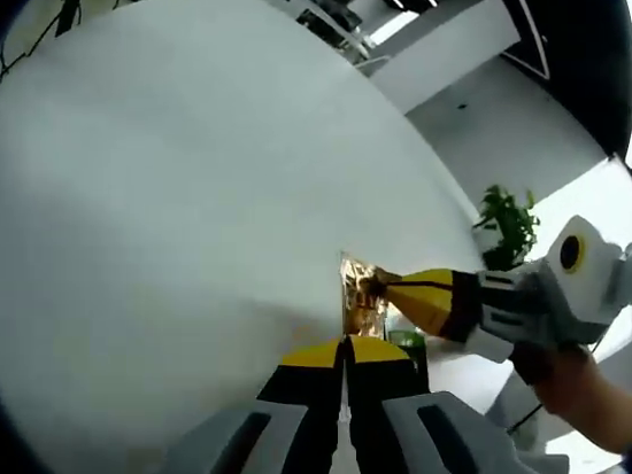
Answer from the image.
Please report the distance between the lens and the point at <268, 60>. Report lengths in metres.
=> It's about 0.320 meters away.
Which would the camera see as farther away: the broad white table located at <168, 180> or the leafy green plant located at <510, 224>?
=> The leafy green plant is deeper.
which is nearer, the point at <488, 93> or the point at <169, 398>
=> The point at <169, 398> sits closer.
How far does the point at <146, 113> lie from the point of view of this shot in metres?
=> 0.142 meters.
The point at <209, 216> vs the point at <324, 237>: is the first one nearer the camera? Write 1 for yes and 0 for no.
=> 1
